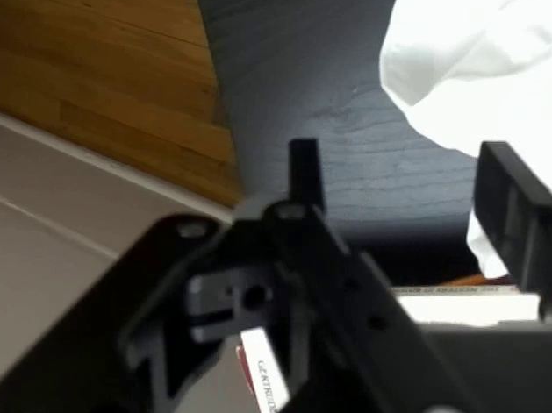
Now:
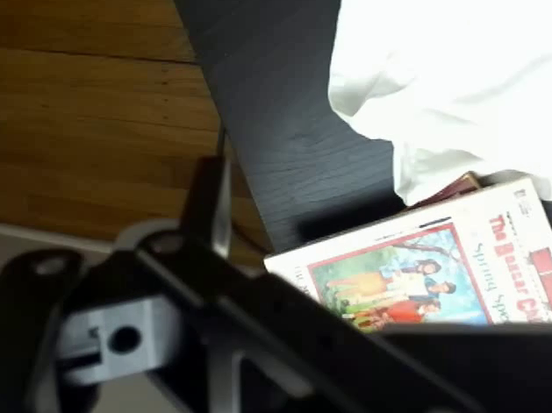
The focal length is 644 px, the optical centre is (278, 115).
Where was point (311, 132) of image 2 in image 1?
[347, 112]
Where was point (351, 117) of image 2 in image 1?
[411, 104]
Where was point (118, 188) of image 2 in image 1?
[153, 113]
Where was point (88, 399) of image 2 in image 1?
on the gripper
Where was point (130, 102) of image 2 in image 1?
[178, 15]
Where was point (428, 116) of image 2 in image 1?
out of view
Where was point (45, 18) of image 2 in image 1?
out of view
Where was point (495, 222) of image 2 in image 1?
out of view
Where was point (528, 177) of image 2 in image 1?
out of view
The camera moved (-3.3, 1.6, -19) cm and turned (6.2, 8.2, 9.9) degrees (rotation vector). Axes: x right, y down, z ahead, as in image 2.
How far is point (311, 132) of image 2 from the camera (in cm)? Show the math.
Same point in image 1: (347, 112)
Lens distortion: small
Corrected for the turn = (347, 112) rotated by (-6.2, -8.2, -9.9) degrees = (260, 178)
Parallax in x = 260 - 311 = -51 px
Pixels from centre = 260 - 278 = -18 px
Depth = (focal length × move right - pixels from centre × move ahead) / parallax = (644 × (-3.3) - (-18) × (-19)) / (-51) = (-2125.2 - 342) / (-51) = -2467.2 / (-51) = 48.4 cm
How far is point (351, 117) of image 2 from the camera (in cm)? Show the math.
Same point in image 1: (411, 104)
Lens distortion: small
Corrected for the turn = (411, 104) rotated by (-6.2, -8.2, -9.9) degrees = (320, 159)
Parallax in y = 159 - 117 = 42 px
Pixels from centre = 159 - 115 = 44 px
Depth = (focal length × move down - pixels from centre × move ahead) / parallax = (644 × 1.6 - 44 × (-19)) / 42 = (1030.4 - (-836)) / 42 = 1866.4 / 42 = 44.4 cm
